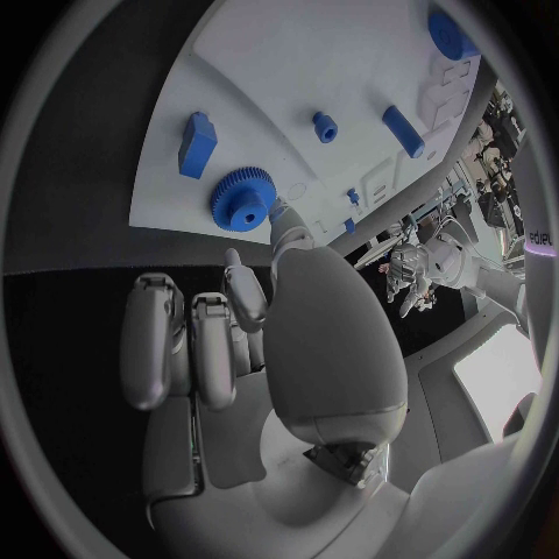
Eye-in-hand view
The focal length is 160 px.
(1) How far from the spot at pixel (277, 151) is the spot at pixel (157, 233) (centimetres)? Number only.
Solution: 12.8
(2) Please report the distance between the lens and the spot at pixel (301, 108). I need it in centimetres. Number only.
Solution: 7.7
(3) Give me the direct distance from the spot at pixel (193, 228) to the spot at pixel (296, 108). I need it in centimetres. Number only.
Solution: 12.8
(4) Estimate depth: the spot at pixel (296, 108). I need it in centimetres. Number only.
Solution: 7.6
